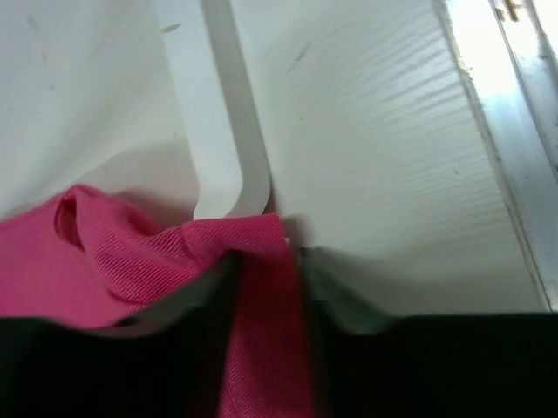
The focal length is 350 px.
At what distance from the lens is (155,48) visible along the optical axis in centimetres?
19.3

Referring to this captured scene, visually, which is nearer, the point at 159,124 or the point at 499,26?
the point at 499,26

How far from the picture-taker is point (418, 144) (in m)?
0.121

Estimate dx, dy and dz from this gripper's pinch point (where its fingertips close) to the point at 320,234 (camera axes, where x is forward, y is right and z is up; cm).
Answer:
(0.2, 2.3, 0.9)

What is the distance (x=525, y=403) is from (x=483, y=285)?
102 mm

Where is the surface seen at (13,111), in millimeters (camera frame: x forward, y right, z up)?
(331, -260, 97)

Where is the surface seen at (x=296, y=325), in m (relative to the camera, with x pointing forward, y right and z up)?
(0.162, 0.008, -0.053)

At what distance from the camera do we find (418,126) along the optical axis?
0.120m

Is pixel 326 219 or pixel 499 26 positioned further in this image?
pixel 326 219

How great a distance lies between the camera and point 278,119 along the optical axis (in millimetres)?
153

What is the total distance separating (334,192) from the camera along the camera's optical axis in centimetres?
14.4

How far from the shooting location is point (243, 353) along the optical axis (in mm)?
159

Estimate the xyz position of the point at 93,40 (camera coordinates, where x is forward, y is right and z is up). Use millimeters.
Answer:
(228, -125, 114)

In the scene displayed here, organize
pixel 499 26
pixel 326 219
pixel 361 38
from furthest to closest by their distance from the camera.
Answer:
pixel 326 219 > pixel 361 38 > pixel 499 26

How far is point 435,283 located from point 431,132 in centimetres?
5.5

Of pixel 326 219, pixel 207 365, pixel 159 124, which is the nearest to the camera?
pixel 207 365

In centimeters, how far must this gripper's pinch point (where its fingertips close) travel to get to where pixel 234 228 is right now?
2.0

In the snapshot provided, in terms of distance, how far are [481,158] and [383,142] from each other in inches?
1.31

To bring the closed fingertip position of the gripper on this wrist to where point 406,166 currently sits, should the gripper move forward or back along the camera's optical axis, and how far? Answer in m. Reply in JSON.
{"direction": "back", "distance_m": 0.024}

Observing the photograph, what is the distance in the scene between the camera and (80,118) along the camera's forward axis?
0.256 metres

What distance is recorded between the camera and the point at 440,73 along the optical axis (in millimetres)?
114

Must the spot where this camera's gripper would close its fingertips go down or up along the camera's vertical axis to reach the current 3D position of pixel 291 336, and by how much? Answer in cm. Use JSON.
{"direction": "down", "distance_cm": 4.0}

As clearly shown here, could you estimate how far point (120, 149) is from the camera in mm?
231

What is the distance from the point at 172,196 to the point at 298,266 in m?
0.094

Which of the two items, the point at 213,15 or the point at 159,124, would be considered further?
the point at 159,124

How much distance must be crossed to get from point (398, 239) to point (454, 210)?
0.076 ft
